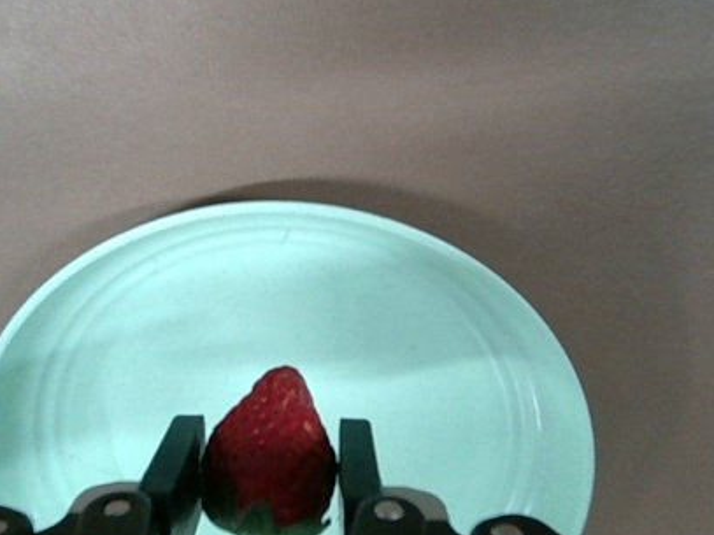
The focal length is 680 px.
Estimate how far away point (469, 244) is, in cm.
21.4
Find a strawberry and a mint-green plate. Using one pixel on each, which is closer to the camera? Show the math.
Strawberry: at (269, 467), depth ≈ 14.0 cm
Mint-green plate: at (160, 327), depth ≈ 21.5 cm
Comparison: 14.0 < 21.5
Answer: strawberry
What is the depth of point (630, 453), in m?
0.241
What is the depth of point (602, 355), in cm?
22.7
